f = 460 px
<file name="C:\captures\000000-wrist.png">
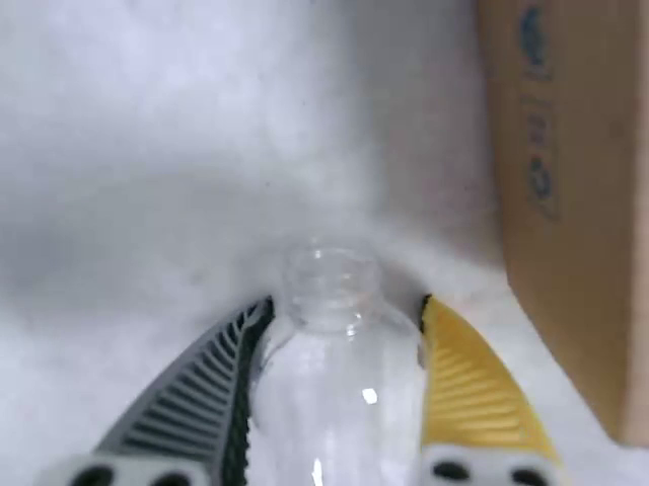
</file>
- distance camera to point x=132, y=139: 101 mm
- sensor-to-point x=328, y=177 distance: 106 mm
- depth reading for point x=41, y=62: 94 mm
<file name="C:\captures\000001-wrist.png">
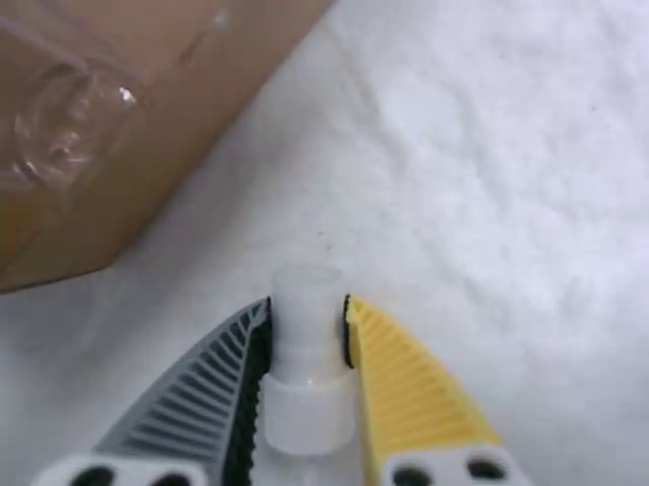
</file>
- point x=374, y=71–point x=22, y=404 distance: 154 mm
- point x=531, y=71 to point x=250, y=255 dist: 109 mm
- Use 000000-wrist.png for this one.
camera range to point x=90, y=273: 114 mm
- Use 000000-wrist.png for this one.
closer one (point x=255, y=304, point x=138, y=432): point x=138, y=432
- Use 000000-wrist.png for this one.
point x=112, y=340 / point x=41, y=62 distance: 70 mm
